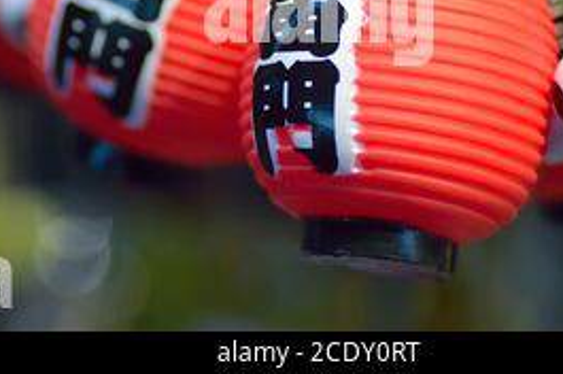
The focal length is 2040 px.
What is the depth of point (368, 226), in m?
0.218
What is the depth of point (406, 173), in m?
0.212
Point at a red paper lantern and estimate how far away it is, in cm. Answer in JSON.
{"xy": [391, 113], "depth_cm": 21.2}
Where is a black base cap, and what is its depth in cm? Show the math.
Position in the image: (379, 247)
Edge pixels: (306, 236), (453, 260)
Span in pixels = √((453 - 306)² + (260 - 236)²) = 149 px
Actual span ≈ 1.6 cm
Distance from the camera = focal length × actual span / span in pixels = 2040 × 1.6 / 149 = 21.9 cm
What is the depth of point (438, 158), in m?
0.213
